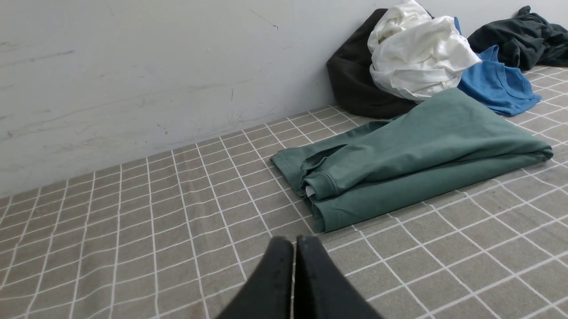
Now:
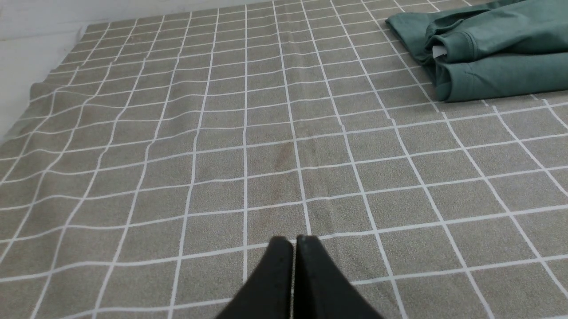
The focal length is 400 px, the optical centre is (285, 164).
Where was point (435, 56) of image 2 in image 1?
[308, 195]
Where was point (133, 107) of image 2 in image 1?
[44, 292]
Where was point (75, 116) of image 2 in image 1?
out of view
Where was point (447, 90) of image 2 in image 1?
[322, 225]
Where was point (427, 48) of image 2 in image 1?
[302, 188]
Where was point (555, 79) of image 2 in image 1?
[400, 200]
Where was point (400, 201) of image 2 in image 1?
out of view
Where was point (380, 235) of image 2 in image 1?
out of view
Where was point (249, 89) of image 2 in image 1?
[157, 249]
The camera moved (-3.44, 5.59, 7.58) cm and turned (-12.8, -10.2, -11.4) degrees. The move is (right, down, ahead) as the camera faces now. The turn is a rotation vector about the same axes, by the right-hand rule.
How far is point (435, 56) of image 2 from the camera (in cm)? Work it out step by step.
Match in image 1: (308, 195)
Lens distortion: small
Without the rotation = (308, 195) rotated by (12.8, 10.2, 11.4) degrees = (383, 117)
Parallax in y = 117 − 56 = 61 px
Pixels from centre = 117 − 164 = -47 px
Depth = (focal length × move down − pixels from centre × move ahead) ÷ parallax = (400 × 5.59 − (-47) × 7.58) ÷ 61 = (2236 − (-356.26)) ÷ 61 = 2592.26 ÷ 61 = 42.5 cm
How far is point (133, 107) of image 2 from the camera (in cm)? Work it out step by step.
Match in image 1: (44, 292)
Lens distortion: small
Without the rotation = (44, 292) rotated by (12.8, 10.2, 11.4) degrees = (129, 155)
Parallax in y = 155 − 107 = 48 px
Pixels from centre = 155 − 164 = -9 px
Depth = (focal length × move down − pixels from centre × move ahead) ÷ parallax = (400 × 5.59 − (-9) × 7.58) ÷ 48 = (2236 − (-68.22)) ÷ 48 = 2304.22 ÷ 48 = 48.0 cm
